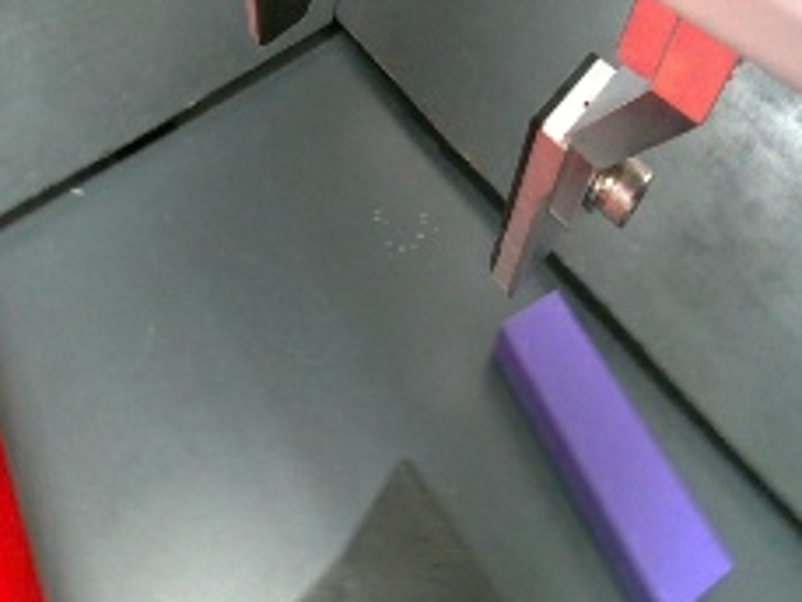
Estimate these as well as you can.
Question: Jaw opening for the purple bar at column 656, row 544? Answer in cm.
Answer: 3.7 centimetres

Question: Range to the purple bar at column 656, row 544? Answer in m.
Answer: 0.198 metres

